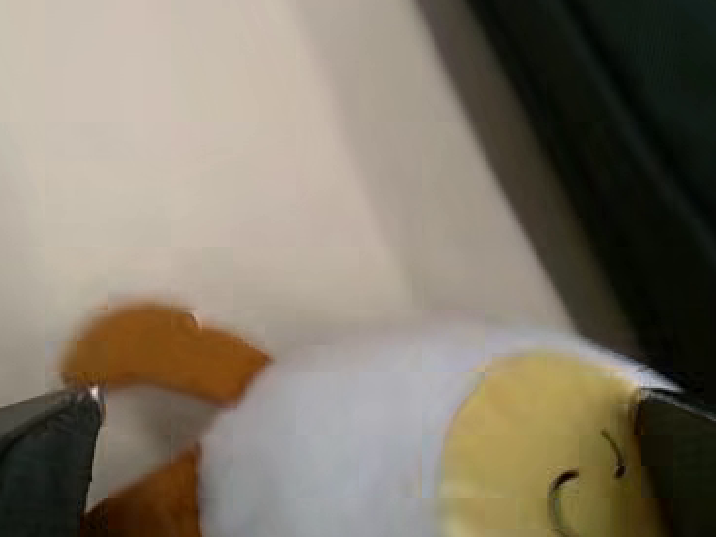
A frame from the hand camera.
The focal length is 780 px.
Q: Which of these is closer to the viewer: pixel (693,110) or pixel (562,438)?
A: pixel (562,438)
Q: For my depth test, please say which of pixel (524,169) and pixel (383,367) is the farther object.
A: pixel (524,169)
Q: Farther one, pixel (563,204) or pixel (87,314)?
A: pixel (563,204)
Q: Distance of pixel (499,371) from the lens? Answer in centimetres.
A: 9.9 cm
